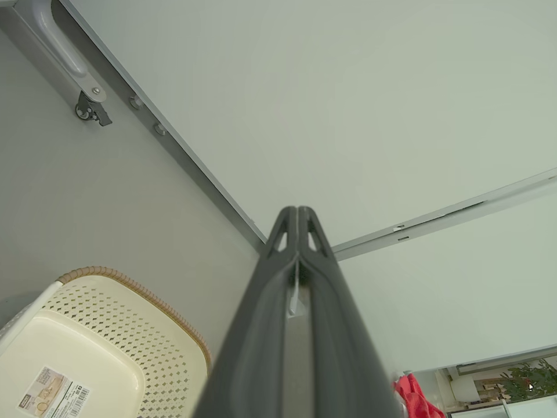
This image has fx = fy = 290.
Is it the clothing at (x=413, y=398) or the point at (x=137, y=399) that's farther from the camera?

The clothing at (x=413, y=398)

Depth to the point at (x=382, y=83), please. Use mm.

619 mm

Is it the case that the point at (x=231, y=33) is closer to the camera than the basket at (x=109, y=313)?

No

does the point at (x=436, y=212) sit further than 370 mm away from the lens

Yes

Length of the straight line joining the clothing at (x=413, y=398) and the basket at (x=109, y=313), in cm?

59.8 cm

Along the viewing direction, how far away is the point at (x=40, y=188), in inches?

19.5 in

